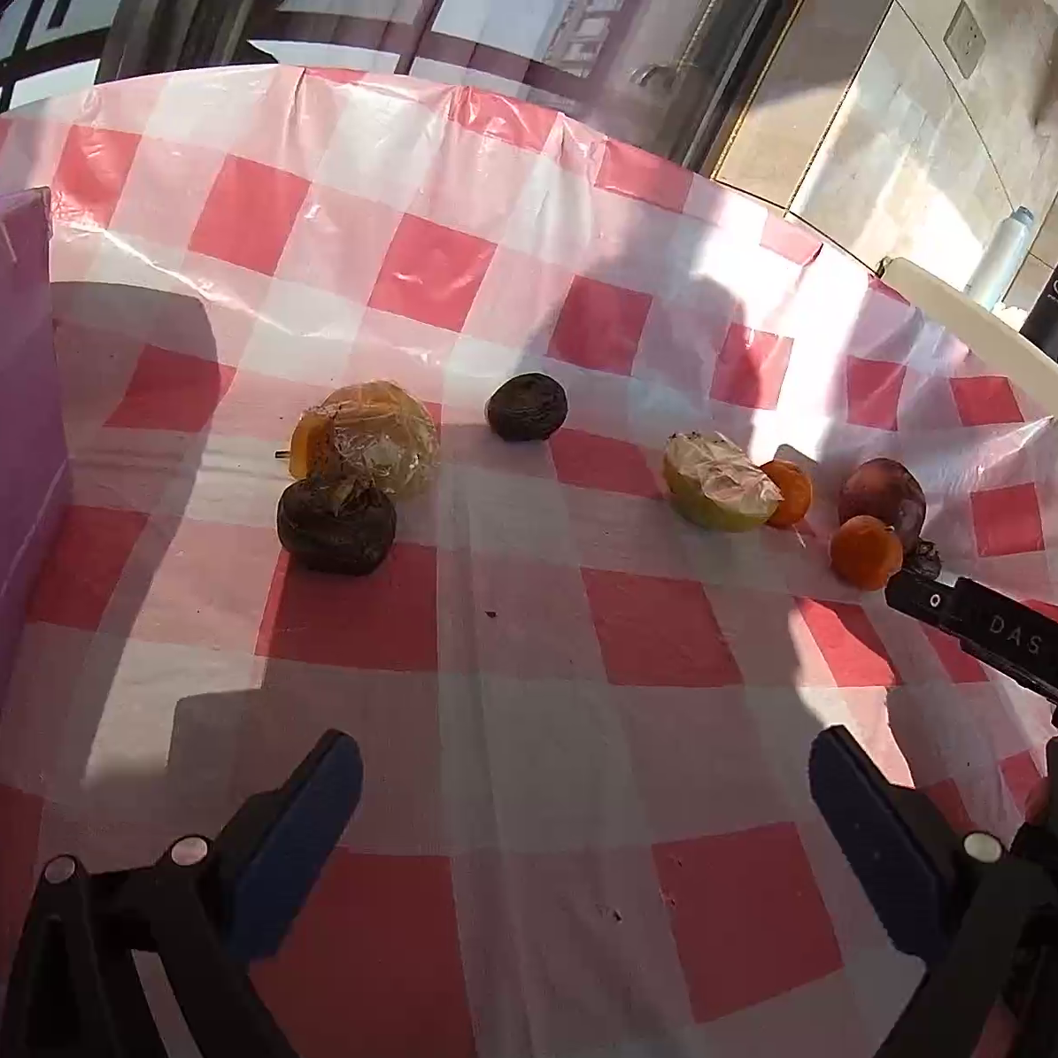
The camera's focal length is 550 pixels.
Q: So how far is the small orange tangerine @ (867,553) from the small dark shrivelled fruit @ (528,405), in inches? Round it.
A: roughly 8 inches
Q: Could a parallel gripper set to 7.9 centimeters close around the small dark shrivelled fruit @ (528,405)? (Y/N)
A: Y
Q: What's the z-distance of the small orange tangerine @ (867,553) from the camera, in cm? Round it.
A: roughly 28 centimeters
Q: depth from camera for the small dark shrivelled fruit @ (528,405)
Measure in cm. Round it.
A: roughly 25 centimeters
